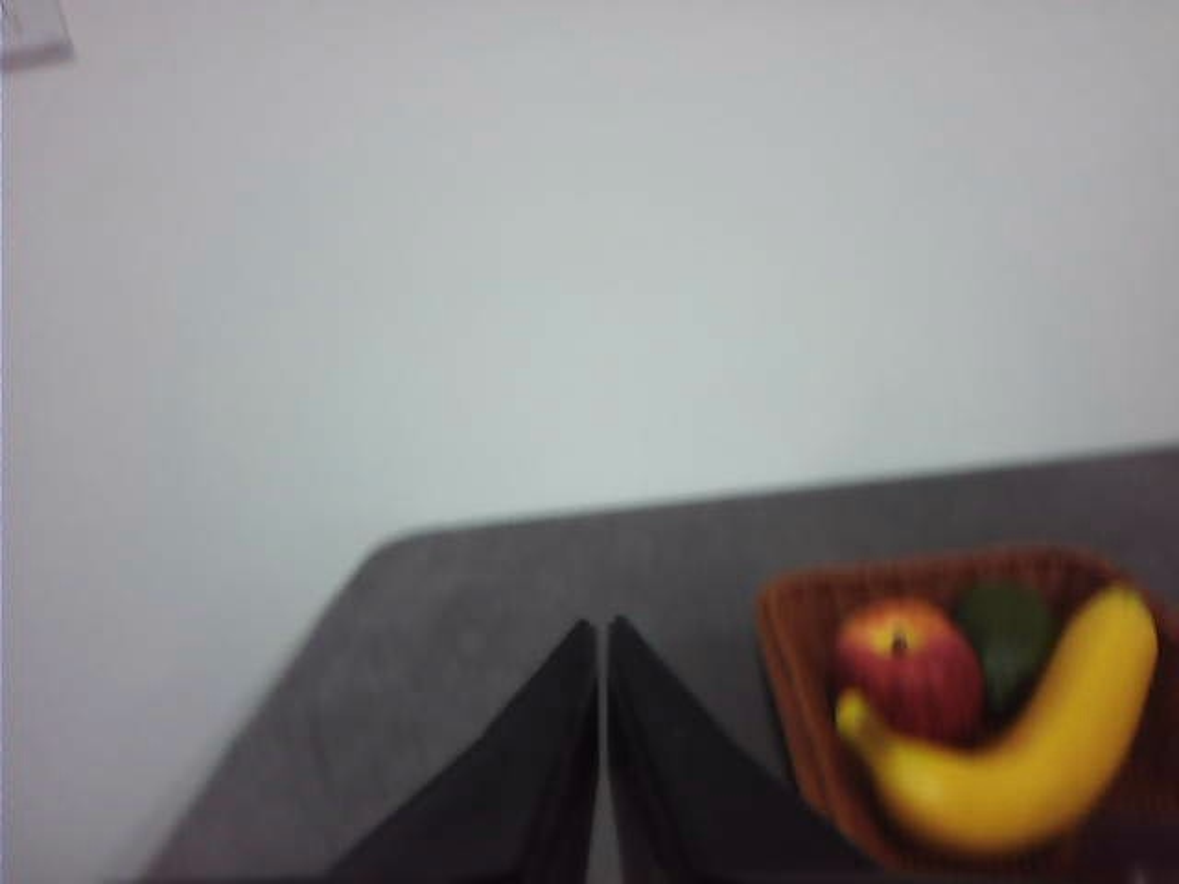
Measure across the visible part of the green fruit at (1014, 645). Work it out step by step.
Real span ~ 5.9 cm
Endpoints: (993, 583), (1030, 693)
Span in pixels = sqrt((1030 - 993)**2 + (693 - 583)**2) = 116 px
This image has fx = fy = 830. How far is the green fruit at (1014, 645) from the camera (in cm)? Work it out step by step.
Distance = focal length * real span / span in pixels = 830 * 5.9 / 116 = 42.2 cm
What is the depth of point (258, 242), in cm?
68.8
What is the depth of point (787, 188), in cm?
67.5
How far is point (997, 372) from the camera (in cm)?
72.7
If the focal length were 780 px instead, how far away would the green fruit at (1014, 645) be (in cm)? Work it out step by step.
Distance = focal length * real span / span in pixels = 780 * 5.9 / 116 = 39.7 cm
